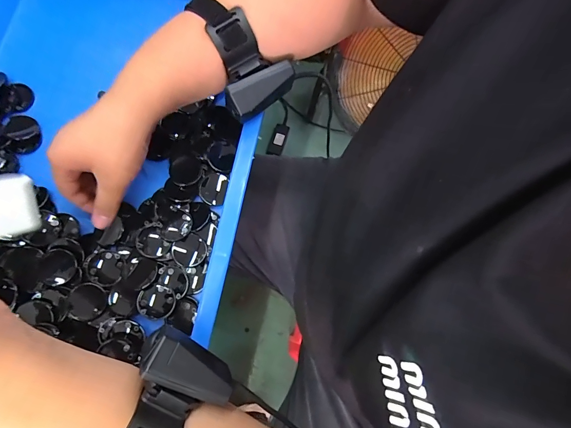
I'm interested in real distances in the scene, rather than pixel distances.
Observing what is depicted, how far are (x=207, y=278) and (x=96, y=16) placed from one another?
1.327 ft

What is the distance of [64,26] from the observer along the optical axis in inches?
17.57

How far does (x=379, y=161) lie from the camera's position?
0.877ft

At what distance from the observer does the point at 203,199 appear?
0.386m

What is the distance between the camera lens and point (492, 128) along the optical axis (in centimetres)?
19.7

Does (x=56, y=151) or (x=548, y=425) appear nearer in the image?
(x=548, y=425)

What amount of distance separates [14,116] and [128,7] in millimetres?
212

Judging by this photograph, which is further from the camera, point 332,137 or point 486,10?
point 332,137

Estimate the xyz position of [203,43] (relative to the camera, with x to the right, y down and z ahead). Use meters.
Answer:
(-0.071, -0.147, 0.286)

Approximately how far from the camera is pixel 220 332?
1.039 meters

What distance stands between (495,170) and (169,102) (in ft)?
0.847

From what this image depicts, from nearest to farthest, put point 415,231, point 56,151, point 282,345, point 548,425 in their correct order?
point 548,425 < point 415,231 < point 56,151 < point 282,345

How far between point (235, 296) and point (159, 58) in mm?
903

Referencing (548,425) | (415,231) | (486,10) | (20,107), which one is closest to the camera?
(548,425)

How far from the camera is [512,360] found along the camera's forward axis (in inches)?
6.75

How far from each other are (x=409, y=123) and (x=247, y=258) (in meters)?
0.355

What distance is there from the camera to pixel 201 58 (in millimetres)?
288

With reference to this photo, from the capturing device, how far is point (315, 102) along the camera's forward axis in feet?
4.154

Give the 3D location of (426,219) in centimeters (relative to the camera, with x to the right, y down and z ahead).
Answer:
(9.7, 0.4, 23.5)

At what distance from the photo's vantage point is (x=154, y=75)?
0.282 meters

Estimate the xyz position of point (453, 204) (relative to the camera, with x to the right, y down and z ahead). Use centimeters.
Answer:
(10.6, -0.6, 21.7)

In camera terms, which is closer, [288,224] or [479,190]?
[479,190]

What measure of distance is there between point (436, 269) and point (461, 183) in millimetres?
57
